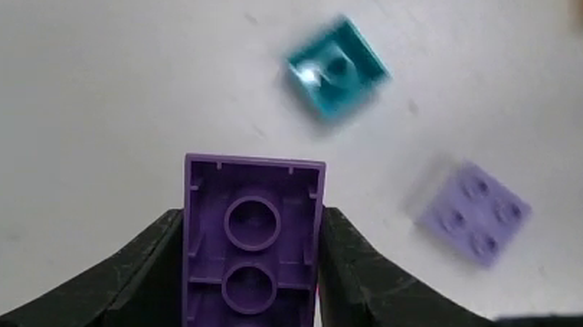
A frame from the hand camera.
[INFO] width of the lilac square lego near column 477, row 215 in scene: 0.034 meters.
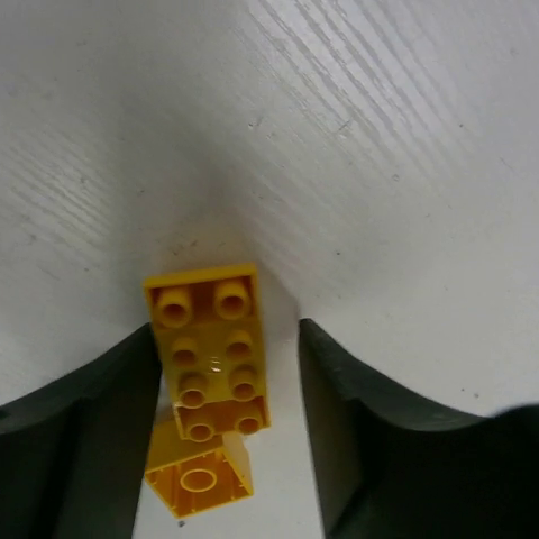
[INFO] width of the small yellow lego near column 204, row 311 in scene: 0.031 meters.
